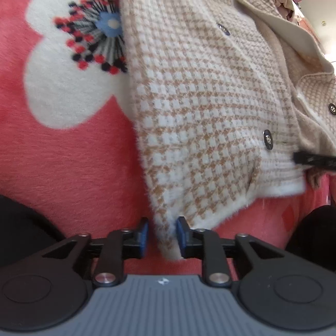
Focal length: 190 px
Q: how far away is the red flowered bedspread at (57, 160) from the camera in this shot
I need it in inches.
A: 5.5 inches.
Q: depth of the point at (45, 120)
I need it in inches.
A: 5.4 inches.
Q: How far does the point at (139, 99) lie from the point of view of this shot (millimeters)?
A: 138 millimeters.
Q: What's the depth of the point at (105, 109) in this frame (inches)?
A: 6.4 inches.
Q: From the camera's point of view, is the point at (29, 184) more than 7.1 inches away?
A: No.
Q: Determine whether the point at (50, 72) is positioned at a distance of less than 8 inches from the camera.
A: Yes.
